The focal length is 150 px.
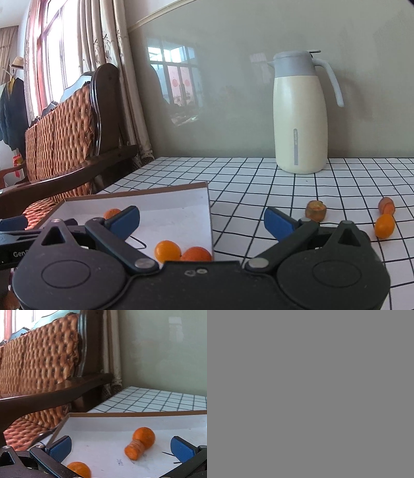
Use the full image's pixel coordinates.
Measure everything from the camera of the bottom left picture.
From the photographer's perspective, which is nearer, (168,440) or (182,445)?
(182,445)

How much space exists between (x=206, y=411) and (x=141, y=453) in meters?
0.189

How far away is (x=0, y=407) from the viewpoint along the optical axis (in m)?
0.269

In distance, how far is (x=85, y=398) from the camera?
0.567 metres

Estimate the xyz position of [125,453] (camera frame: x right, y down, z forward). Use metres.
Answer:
(0.036, 0.099, 0.238)

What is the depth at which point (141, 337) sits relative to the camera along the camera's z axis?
0.612m

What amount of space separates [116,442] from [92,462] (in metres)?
0.068

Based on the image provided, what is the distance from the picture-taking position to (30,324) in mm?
1182

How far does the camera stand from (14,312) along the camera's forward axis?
139.3 centimetres

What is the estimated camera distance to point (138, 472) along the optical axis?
20.5 centimetres

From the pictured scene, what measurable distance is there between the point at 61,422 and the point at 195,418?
0.942 feet

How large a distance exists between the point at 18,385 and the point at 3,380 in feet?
1.040

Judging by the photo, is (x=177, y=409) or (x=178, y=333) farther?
(x=178, y=333)

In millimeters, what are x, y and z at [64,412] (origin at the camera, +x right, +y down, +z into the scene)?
(-160, 75, 596)

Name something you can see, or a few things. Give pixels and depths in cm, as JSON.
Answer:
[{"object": "orange fruit", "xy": [144, 436], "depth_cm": 24.9}]

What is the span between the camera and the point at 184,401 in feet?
1.502

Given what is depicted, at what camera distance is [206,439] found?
0.254m

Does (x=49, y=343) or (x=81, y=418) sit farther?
(x=49, y=343)
